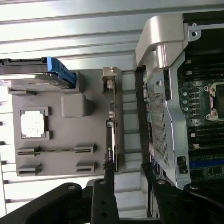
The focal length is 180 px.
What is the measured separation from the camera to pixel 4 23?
0.378 metres

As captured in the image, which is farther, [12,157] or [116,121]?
[12,157]

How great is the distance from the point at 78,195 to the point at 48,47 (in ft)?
1.129

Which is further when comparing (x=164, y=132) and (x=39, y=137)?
(x=39, y=137)

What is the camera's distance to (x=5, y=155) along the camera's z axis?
376 millimetres

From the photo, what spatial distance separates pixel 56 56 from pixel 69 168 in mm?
226

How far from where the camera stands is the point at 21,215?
0.077 m

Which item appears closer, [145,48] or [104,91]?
[145,48]

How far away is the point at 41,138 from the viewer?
35.5 cm

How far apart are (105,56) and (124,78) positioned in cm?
5.8

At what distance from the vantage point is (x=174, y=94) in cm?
21.6

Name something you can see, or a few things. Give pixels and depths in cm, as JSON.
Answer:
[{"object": "gpu", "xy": [111, 139], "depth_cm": 29.0}]

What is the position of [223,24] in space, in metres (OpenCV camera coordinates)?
(0.124, -0.097, 0.199)

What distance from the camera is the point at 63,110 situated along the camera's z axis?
0.226m

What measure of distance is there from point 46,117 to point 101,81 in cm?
13.3

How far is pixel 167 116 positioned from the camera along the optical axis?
21.2 cm

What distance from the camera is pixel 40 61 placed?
21.6cm

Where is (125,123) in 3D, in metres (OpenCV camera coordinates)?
(0.028, 0.023, 0.372)
